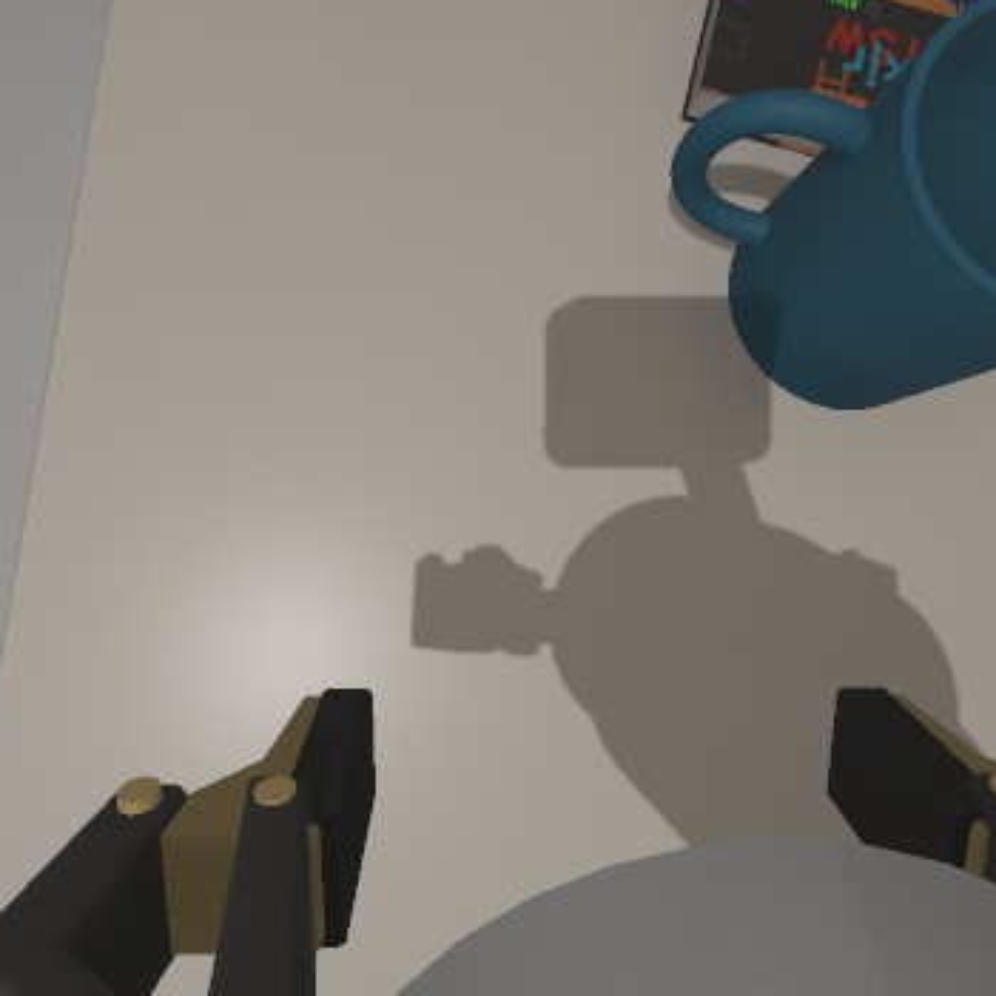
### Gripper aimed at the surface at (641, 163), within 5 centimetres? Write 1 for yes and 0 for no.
0

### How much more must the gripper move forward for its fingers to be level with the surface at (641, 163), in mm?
171 millimetres

